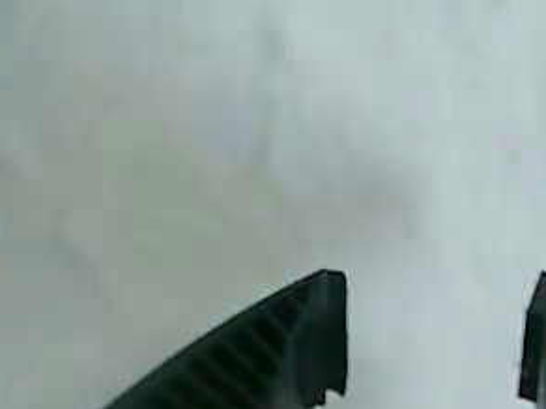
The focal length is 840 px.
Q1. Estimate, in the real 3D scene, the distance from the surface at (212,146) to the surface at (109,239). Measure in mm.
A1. 26 mm.

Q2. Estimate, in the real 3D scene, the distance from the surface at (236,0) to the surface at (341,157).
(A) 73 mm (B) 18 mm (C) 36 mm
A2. C

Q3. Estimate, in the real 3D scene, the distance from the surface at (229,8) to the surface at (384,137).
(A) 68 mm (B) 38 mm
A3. B

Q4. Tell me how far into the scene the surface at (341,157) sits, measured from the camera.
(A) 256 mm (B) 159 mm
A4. B

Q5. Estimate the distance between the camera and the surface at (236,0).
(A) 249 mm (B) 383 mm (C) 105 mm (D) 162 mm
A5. D

